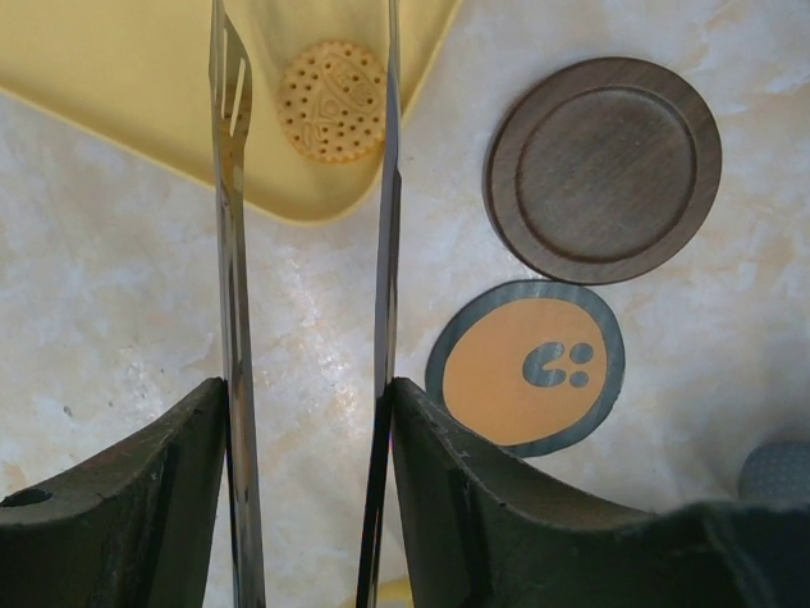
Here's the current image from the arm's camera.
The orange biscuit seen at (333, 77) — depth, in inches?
8.7 in
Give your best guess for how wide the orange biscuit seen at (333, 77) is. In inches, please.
1.7 in
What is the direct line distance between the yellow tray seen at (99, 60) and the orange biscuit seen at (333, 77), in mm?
106 mm
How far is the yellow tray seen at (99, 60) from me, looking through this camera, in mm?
242 mm
